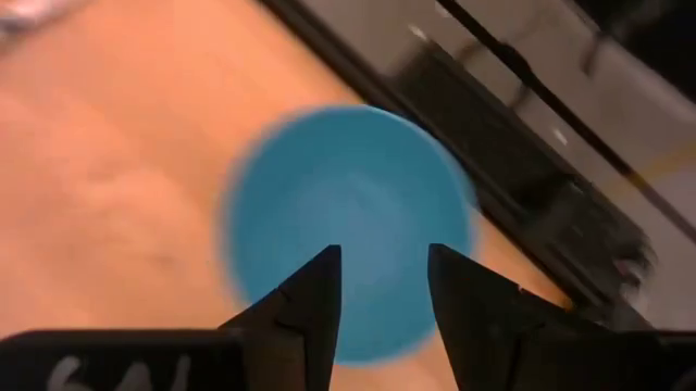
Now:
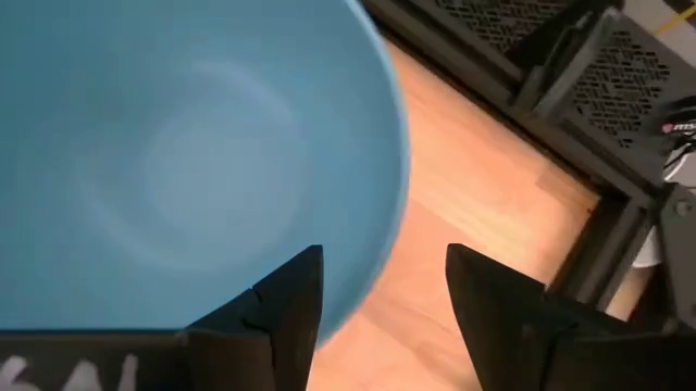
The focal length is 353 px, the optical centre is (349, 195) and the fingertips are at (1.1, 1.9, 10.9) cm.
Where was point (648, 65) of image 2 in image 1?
[604, 220]
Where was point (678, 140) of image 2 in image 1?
[625, 277]
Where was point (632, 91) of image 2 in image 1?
[595, 236]
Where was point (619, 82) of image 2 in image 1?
[587, 228]
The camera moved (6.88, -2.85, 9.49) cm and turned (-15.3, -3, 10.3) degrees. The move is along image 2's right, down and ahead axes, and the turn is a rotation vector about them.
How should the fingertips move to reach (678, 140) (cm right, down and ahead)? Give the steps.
Same point in image 1: (625, 277)
Lens distortion: small, but the parallax is too slight for a reliable depth
Depth ≈ 19.6 cm
Right of the camera = (x - centre x) × depth / focal length = (678 - 349) × 19.6 / 353 = 18.3 cm
Down from the camera = (y - centre y) × depth / focal length = (140 - 195) × 19.6 / 353 = -3.1 cm
From the fingertips = (right, down, depth) - fingertips = (18.3, -3.1, 19.6) - (1.1, 1.9, 10.9) = (17.2, -5.0, 8.7) cm
Between the fingers? no
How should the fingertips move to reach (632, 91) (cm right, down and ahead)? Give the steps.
Same point in image 1: (595, 236)
Lens distortion: small, but the parallax is too slight for a reliable depth
Depth ≈ 19.4 cm
Right of the camera ≈ 15.7 cm
Down from the camera ≈ -5.8 cm
From the fingertips = (right, down, depth) - fingertips = (15.7, -5.8, 19.4) - (1.1, 1.9, 10.9) = (14.6, -7.7, 8.5) cm
Between the fingers? no
